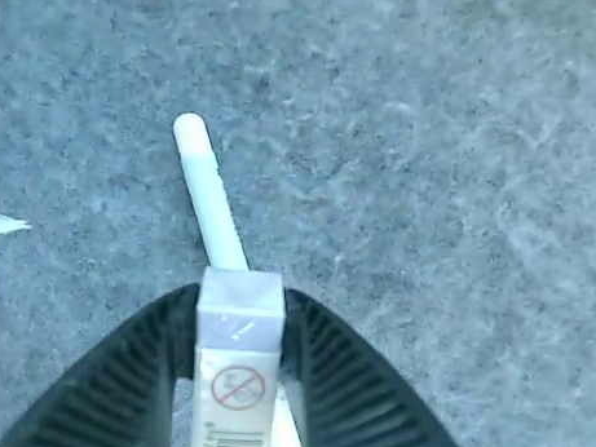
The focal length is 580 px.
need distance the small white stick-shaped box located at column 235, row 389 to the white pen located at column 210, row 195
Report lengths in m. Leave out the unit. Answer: 0.089
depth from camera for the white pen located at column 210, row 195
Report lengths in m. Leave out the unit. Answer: 0.194
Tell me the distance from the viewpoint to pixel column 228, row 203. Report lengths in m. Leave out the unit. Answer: 0.202
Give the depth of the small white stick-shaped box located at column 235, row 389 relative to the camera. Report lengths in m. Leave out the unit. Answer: 0.117
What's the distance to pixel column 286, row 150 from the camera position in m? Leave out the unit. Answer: 0.202
